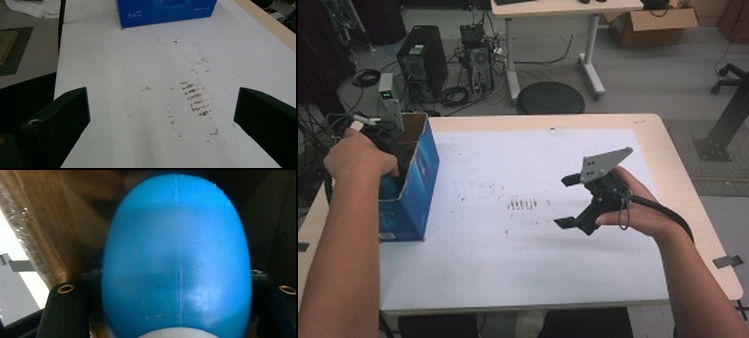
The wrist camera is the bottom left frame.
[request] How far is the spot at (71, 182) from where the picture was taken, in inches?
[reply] approx. 3.2 in
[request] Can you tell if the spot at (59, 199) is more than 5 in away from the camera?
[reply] nope
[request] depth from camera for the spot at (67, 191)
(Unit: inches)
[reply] approx. 3.0 in
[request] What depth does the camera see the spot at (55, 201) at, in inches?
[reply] approx. 2.7 in
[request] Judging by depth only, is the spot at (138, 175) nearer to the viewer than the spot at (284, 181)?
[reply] nope
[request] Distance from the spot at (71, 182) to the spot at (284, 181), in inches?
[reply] approx. 3.7 in
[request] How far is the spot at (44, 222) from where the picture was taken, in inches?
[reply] approx. 2.5 in
